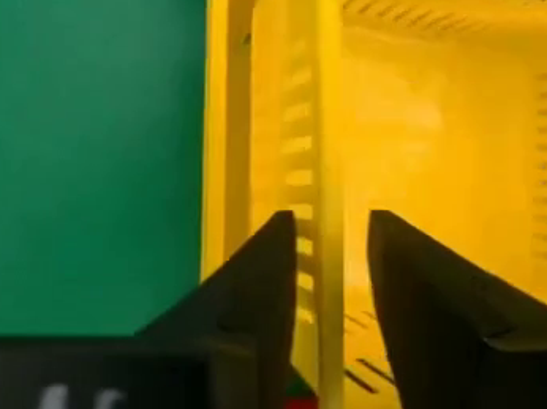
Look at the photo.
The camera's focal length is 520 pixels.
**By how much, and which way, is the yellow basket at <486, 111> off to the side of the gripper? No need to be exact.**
68 mm right, approximately.

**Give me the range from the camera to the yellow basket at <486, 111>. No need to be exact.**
It's 196 mm away.

